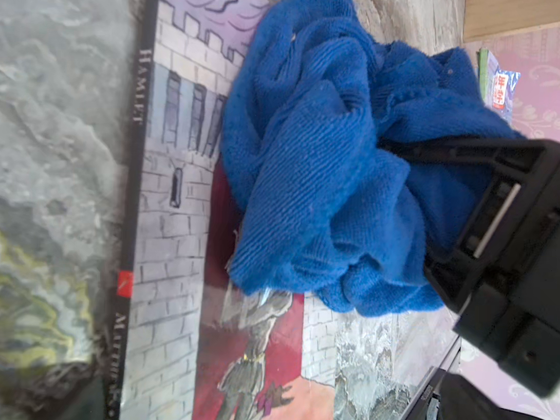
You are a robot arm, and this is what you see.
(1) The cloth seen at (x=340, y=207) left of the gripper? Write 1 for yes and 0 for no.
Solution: 0
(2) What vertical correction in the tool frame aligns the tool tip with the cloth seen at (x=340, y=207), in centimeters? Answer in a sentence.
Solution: The gripper's vertical error to the cloth seen at (x=340, y=207), expressed in its own frame, is 2.9 cm up.
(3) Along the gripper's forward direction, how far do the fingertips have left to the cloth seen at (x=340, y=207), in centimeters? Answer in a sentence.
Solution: The approach-axis offset between the TCP and the cloth seen at (x=340, y=207) is 4.7 cm.
